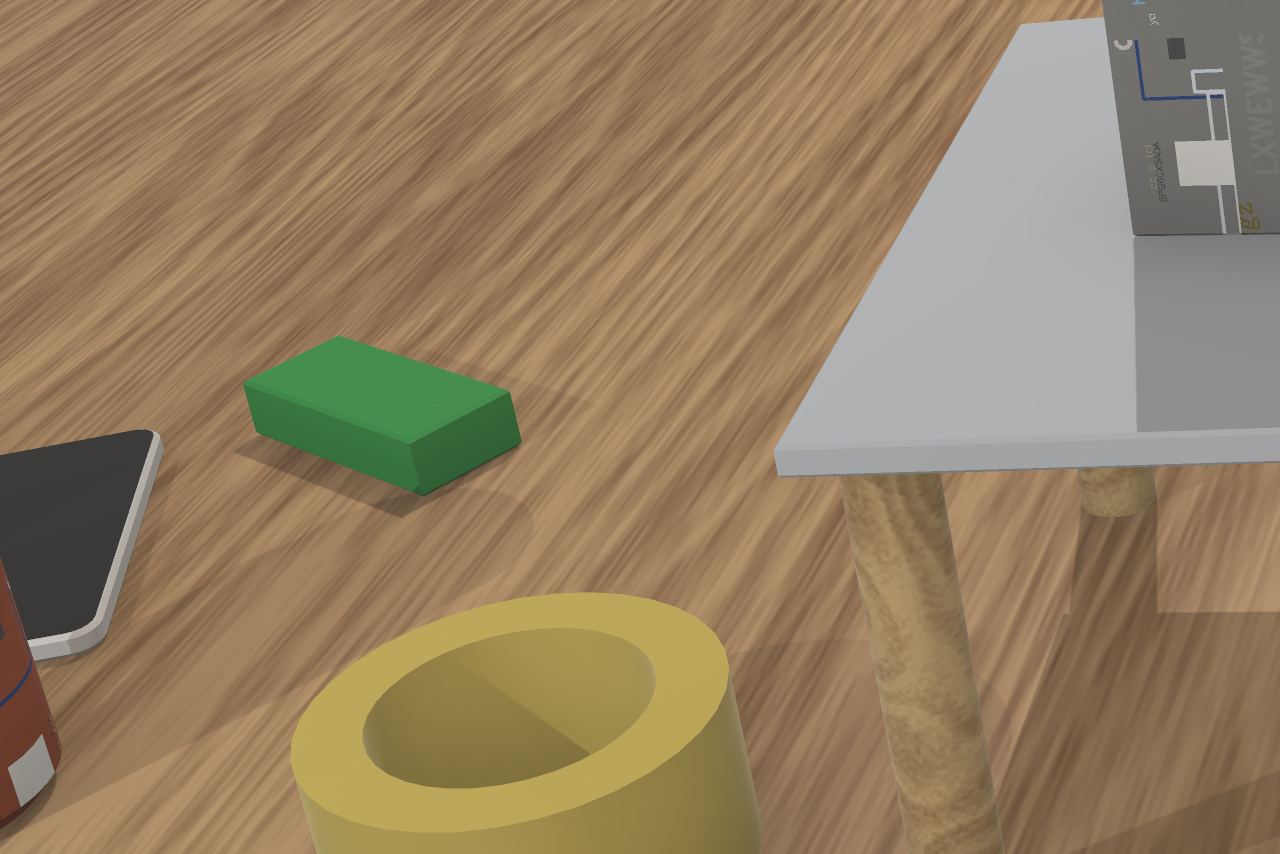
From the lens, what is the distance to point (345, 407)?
99.5 centimetres

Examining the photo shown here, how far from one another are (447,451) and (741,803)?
0.274 metres

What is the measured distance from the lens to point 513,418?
3.236ft

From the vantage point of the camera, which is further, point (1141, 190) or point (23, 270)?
point (23, 270)

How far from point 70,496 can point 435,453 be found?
0.136 metres

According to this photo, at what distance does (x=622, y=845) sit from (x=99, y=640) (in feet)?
0.920

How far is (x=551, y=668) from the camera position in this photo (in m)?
0.773

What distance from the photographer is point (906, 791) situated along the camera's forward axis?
67.1 centimetres

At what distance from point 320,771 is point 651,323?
0.375 metres

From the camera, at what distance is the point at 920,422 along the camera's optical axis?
61.5 centimetres

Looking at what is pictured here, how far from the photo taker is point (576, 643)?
0.766 metres

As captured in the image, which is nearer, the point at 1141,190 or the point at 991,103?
the point at 1141,190

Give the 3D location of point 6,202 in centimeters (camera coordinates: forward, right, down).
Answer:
(134.8, -29.4, -10.4)

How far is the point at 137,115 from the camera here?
1433 millimetres

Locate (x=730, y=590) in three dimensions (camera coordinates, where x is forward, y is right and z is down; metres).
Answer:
(0.869, 0.027, 0.049)

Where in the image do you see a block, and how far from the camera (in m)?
(383, 414), 0.983 m

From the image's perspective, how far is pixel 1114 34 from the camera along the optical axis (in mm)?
661

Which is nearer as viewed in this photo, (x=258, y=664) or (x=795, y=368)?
(x=258, y=664)
